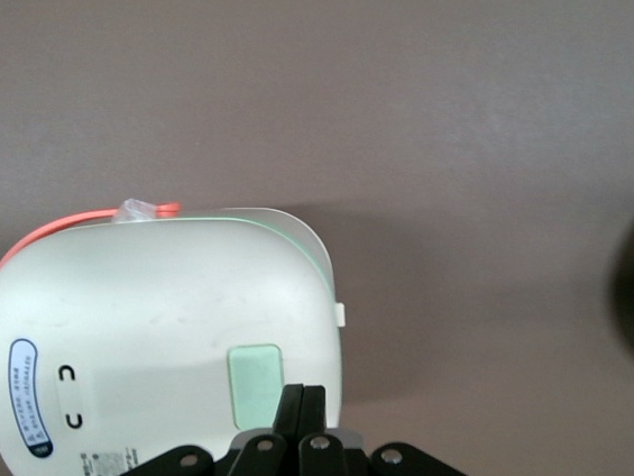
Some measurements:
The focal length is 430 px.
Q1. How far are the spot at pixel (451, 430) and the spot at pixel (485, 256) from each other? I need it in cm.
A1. Roughly 17.0 centimetres

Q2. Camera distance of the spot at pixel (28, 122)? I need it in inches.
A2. Roughly 15.0 inches

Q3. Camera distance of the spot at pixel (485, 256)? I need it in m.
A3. Roughly 0.375 metres

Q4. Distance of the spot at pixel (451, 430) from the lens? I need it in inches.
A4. Roughly 15.7 inches

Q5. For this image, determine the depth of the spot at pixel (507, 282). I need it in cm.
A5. Roughly 37.7 centimetres

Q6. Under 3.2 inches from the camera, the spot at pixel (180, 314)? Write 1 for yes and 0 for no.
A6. 0

